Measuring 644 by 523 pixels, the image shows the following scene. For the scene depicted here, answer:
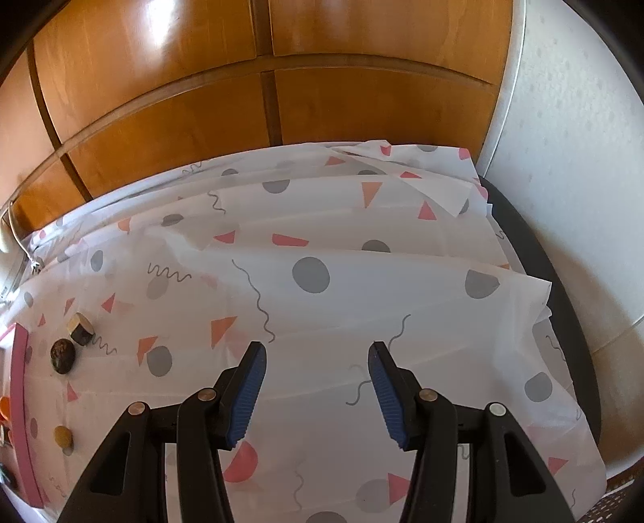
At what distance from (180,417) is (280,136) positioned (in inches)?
14.47

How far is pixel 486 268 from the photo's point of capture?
16.3 cm

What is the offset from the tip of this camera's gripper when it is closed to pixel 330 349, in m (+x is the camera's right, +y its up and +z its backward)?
(0.010, -0.018, -0.061)

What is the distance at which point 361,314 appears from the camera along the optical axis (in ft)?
0.645

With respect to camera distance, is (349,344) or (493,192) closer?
(349,344)

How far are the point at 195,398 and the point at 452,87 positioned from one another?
471mm

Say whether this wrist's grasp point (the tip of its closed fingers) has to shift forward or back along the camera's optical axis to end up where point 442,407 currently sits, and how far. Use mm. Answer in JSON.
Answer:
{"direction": "back", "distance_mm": 63}

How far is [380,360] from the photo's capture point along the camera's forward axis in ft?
0.328

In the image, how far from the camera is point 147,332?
0.202 m

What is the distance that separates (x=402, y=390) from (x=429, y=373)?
117 millimetres

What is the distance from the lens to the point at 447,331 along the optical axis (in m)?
0.180

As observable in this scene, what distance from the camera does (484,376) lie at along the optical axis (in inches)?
6.52

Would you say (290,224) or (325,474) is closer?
(325,474)

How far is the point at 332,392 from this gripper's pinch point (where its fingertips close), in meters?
0.064

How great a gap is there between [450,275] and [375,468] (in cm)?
15.5

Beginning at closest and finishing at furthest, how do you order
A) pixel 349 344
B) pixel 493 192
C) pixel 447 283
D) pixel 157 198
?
1. pixel 447 283
2. pixel 349 344
3. pixel 157 198
4. pixel 493 192

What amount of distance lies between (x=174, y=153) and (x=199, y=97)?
3.98 inches

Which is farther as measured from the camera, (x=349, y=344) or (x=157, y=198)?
(x=157, y=198)

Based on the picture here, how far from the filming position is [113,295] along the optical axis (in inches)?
8.90

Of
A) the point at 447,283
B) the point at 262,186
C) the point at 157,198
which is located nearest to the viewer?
the point at 447,283

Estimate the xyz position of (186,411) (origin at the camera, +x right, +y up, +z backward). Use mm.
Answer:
(-42, -42, -63)

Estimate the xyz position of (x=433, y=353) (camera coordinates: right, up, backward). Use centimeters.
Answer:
(9.6, -6.0, -18.1)

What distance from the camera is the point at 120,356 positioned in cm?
18.6

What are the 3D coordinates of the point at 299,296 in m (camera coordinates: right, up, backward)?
(-0.015, -0.014, -0.208)

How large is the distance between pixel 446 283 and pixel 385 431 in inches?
4.73

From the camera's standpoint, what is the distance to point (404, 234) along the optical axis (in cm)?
25.3

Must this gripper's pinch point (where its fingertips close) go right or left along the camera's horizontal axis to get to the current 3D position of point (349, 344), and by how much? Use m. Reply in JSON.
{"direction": "right", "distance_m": 0.025}
